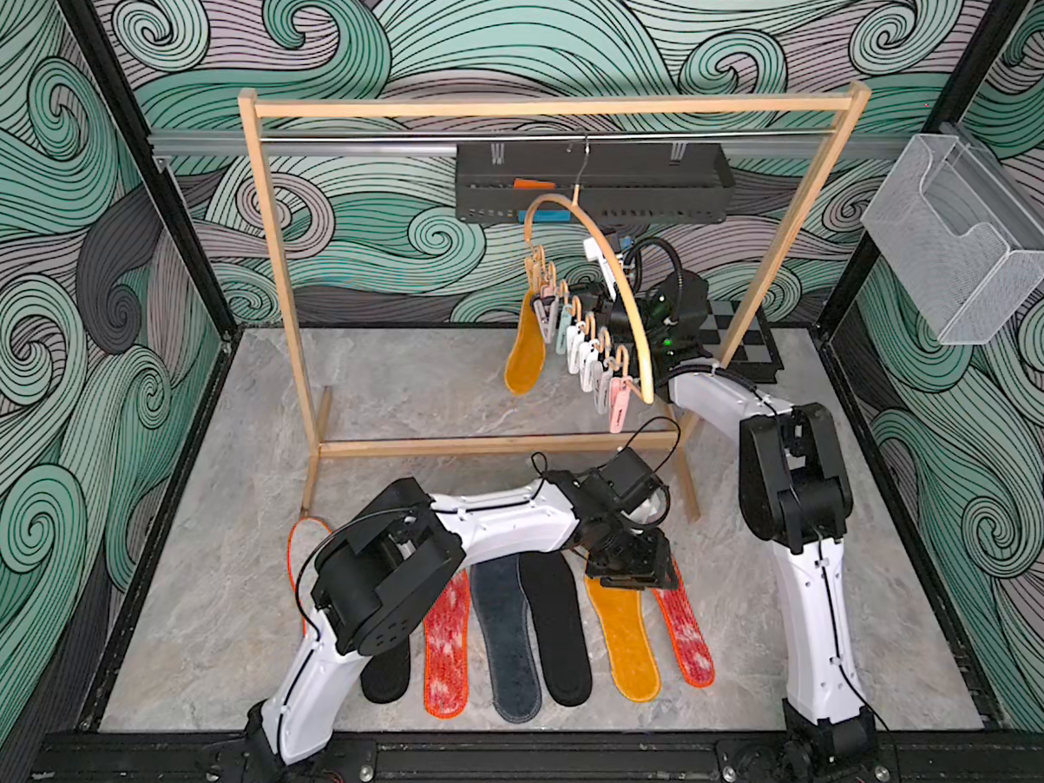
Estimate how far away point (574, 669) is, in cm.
82.2
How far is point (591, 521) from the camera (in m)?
0.674
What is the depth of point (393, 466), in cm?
103.4
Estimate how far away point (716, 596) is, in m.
0.894
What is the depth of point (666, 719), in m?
0.793
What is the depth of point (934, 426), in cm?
98.3
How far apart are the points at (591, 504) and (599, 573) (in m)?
0.173
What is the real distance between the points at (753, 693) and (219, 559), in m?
0.761
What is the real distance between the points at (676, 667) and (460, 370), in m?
0.609
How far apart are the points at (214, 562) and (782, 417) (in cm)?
80.2
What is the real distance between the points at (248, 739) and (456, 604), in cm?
30.4
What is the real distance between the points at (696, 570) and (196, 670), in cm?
70.0
